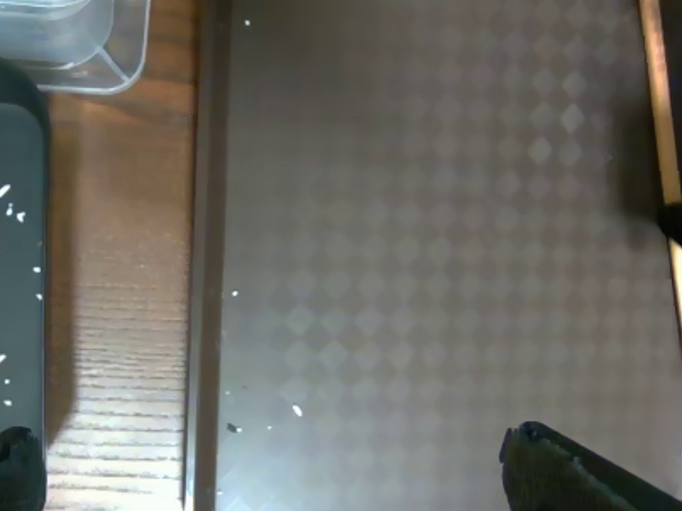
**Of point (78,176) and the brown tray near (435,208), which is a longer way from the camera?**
the brown tray near (435,208)

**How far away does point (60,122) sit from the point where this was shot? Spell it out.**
nine inches

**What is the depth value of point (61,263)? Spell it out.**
nine inches

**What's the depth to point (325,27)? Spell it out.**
ten inches

